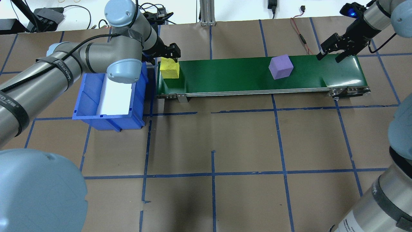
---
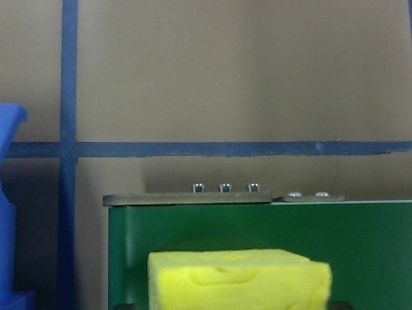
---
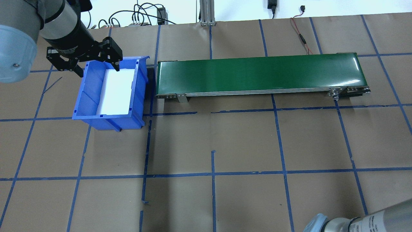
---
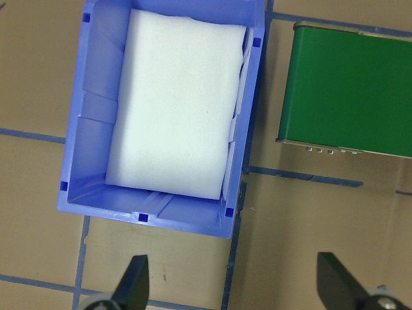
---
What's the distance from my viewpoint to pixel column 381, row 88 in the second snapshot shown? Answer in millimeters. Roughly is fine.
297 mm, roughly.
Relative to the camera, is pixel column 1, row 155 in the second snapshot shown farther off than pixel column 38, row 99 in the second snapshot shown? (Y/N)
N
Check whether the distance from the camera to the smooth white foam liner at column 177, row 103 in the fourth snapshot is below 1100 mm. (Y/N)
Y
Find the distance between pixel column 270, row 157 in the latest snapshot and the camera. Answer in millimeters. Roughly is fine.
Roughly 465 mm from the viewpoint.
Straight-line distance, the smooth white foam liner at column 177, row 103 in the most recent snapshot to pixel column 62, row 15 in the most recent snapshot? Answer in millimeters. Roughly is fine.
Approximately 238 mm.
